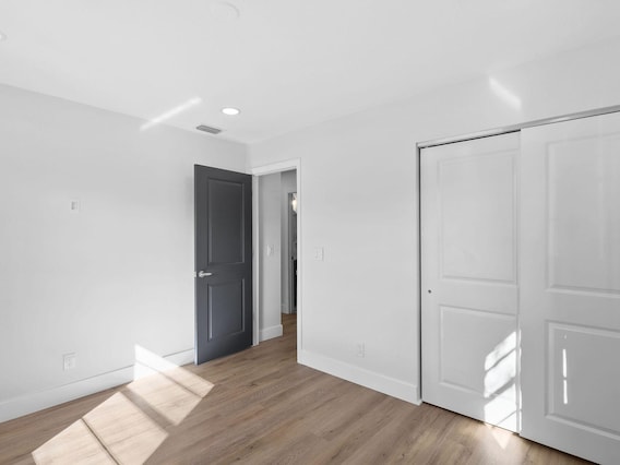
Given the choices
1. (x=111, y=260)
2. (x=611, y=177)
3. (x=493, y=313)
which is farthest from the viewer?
(x=111, y=260)

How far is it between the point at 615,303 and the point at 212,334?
134 inches

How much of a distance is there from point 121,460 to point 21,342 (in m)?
1.32

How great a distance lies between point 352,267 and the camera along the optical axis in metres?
3.17

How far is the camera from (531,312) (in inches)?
86.6

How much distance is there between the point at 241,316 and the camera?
4011 millimetres

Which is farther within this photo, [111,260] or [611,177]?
[111,260]

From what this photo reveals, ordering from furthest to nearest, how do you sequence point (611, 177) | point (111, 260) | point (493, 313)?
point (111, 260), point (493, 313), point (611, 177)

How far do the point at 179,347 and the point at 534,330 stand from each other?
10.7ft

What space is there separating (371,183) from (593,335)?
1.86 metres

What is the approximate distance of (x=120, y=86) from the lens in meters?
2.62

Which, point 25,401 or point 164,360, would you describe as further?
point 164,360

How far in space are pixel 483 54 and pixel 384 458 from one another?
2589 millimetres

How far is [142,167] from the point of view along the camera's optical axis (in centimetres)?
335

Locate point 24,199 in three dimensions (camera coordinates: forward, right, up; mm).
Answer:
(2656, -2219, 259)

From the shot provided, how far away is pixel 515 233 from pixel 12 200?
3.69m

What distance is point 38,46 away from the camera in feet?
6.80

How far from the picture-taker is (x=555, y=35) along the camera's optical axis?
191 centimetres

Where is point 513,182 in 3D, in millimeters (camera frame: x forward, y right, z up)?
(2290, 1392, 339)

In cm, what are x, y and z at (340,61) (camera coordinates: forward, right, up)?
(224, 20, 113)

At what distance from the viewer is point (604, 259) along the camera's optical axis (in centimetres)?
197

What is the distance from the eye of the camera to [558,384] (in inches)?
82.9
